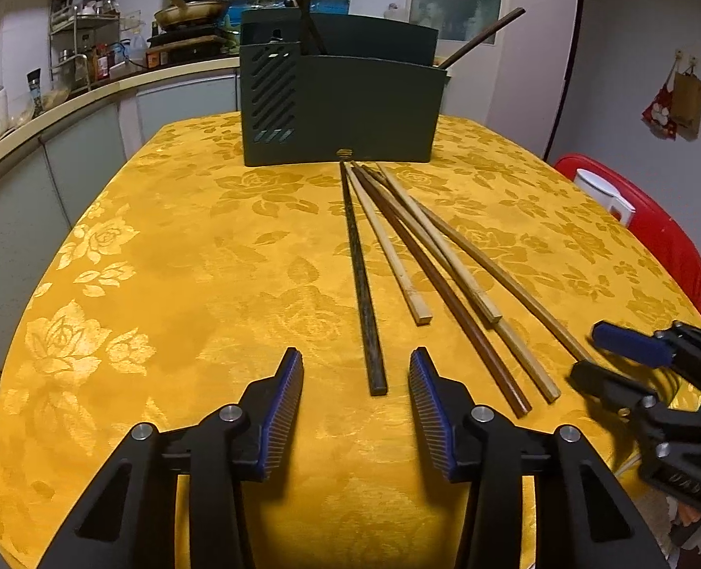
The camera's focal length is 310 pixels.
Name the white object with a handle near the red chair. a mug
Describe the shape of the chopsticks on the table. long, thin and straight
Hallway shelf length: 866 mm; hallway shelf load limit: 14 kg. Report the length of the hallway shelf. The hallway shelf is 866 mm long.
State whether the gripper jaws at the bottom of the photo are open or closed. open
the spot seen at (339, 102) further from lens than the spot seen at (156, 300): yes
